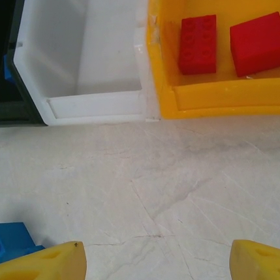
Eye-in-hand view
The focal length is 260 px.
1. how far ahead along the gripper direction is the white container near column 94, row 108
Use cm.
15.8 centimeters.
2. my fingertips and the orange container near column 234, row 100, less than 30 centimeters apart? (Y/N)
Y.
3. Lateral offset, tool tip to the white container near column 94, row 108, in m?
0.055 meters to the left.
